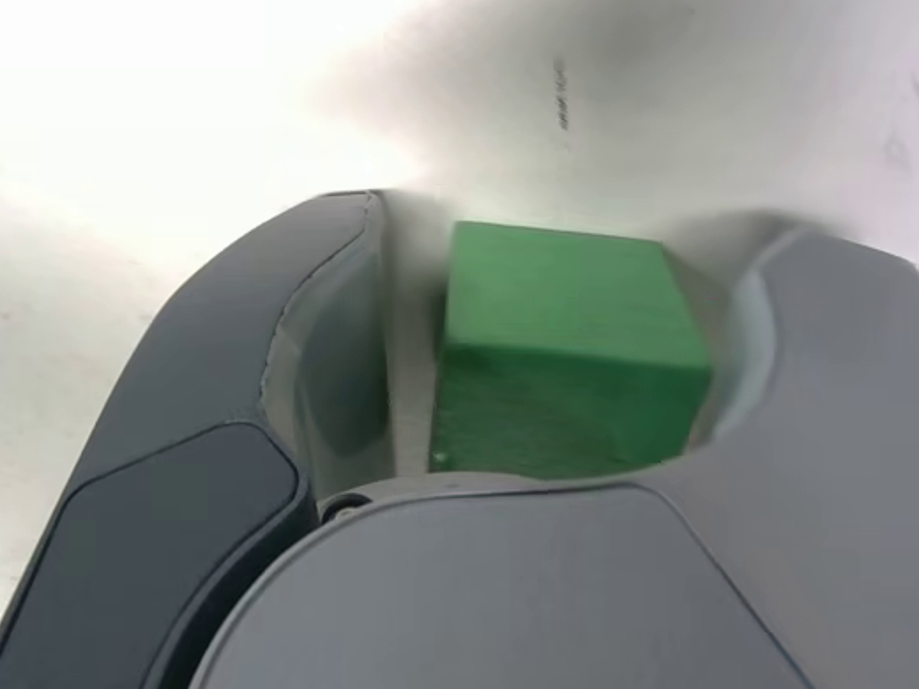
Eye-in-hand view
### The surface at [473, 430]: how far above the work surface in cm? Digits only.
3.8

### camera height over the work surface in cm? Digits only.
12.4

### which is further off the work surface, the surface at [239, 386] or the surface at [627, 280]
surface at [239, 386]

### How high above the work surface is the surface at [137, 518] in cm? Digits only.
8.2

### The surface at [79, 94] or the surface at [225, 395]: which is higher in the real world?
surface at [225, 395]

